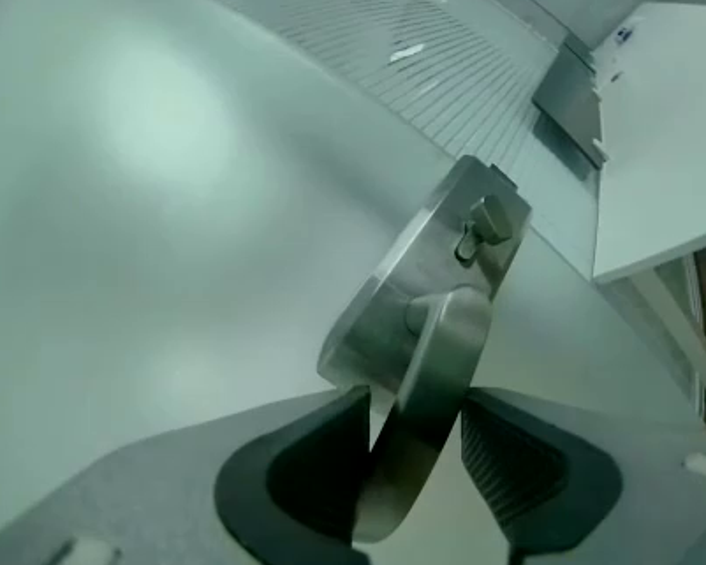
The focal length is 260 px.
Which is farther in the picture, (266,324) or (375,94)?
(375,94)

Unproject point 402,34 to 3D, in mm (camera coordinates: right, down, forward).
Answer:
(79, -523, 419)

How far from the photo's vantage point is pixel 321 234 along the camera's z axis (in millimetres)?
268

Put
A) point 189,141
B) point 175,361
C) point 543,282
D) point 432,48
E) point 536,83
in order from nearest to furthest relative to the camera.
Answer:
point 175,361 < point 189,141 < point 543,282 < point 432,48 < point 536,83

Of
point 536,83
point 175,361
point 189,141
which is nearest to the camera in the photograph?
point 175,361

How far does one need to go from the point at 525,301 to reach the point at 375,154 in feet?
0.918

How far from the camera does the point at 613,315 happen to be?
0.340 meters

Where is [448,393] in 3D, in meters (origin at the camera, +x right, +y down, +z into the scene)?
(0.030, 0.037, 0.080)

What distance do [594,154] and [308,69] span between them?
59.6 centimetres

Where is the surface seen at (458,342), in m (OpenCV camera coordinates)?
(0.033, 0.020, 0.079)

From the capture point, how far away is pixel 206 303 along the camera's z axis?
8.85 inches

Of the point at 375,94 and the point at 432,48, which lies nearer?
the point at 375,94

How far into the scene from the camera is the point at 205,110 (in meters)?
0.271

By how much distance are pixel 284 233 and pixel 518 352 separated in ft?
1.011

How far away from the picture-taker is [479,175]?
0.438 feet

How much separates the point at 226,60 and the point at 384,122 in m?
0.246

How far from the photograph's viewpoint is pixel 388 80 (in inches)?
14.19

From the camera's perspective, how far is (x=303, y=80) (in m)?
0.315

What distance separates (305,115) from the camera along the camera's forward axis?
11.87 inches

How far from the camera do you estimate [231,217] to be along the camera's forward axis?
9.82 inches

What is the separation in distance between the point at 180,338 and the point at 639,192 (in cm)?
66.4

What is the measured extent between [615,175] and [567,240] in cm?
21.6

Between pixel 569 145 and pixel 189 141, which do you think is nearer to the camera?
pixel 189 141
